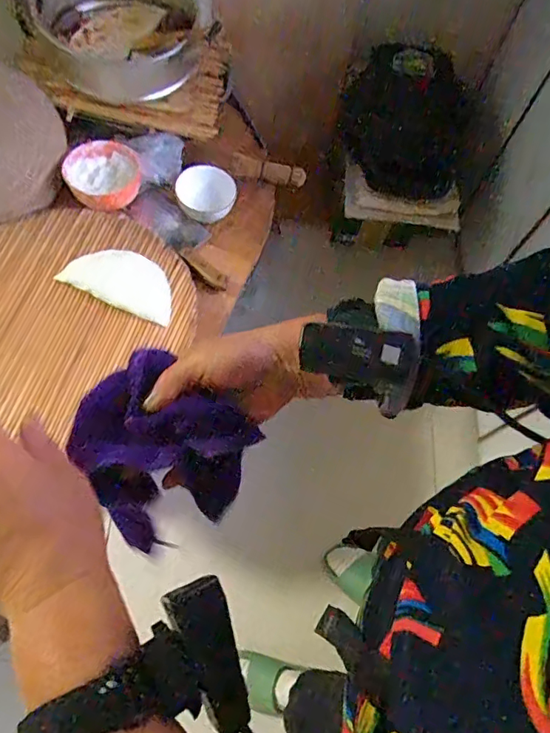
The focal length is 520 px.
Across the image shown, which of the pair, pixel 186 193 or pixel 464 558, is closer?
pixel 464 558

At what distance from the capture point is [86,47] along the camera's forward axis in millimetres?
1029

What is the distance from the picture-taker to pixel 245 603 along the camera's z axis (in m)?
1.246

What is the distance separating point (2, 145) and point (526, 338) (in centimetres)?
105.0

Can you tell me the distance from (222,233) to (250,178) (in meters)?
0.128

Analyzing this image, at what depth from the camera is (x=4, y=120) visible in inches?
38.65

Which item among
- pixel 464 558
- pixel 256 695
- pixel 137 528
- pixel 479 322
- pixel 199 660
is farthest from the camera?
pixel 256 695

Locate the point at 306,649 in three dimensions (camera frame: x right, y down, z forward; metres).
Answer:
(0.075, 0.679, 1.237)

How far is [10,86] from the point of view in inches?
37.99

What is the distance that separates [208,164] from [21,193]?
38.8cm

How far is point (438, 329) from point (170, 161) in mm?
883

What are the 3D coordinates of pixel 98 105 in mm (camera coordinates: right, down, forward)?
(-354, -525, 1036)

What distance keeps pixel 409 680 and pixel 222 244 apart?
960mm

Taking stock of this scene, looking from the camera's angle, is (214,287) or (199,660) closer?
(199,660)

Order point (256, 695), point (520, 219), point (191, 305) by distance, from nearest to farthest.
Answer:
point (191, 305)
point (256, 695)
point (520, 219)

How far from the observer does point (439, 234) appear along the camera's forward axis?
126.2 cm

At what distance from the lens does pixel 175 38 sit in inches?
42.87

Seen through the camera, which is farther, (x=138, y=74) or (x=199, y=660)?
(x=138, y=74)

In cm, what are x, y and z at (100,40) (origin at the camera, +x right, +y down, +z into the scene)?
(-35.2, -65.7, 103.6)

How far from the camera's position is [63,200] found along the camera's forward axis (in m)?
1.035

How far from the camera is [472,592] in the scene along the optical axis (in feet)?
0.929

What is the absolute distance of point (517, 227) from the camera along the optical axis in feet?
3.907

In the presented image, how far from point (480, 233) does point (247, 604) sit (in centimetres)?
105.8
